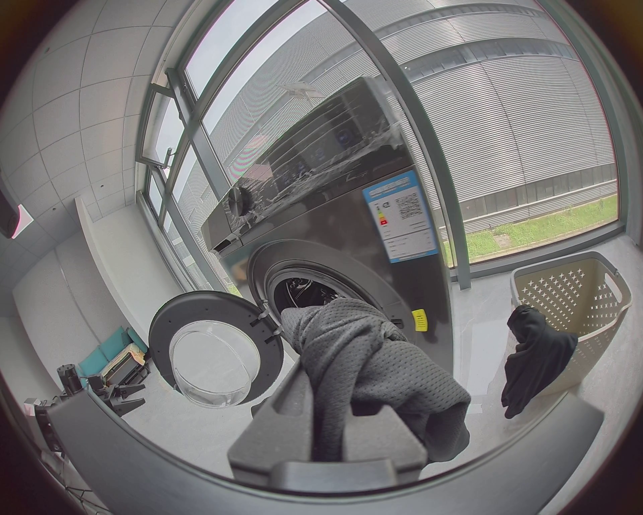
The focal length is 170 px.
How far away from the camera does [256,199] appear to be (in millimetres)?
295

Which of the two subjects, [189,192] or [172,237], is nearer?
[189,192]

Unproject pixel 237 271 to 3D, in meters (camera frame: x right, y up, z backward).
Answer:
(-0.251, -0.041, -0.484)

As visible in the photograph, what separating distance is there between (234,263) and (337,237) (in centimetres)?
34.5

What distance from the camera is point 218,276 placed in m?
2.44

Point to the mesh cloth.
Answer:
[374,375]

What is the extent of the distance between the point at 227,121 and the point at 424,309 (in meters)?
1.75

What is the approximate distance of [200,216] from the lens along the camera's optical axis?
184.9 cm

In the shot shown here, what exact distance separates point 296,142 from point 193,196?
221.5 cm

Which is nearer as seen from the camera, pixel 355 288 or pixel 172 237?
pixel 355 288

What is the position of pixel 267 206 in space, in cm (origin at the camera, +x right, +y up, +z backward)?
(-9.2, 8.7, -28.2)

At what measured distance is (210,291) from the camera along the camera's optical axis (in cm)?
45.6

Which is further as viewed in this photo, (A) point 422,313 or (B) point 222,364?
(B) point 222,364

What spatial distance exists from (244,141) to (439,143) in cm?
129.4

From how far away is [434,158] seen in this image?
60.1 centimetres

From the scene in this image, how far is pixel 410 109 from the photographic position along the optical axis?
54.2cm

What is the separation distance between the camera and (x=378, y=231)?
0.741 ft

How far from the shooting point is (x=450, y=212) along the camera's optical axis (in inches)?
26.33
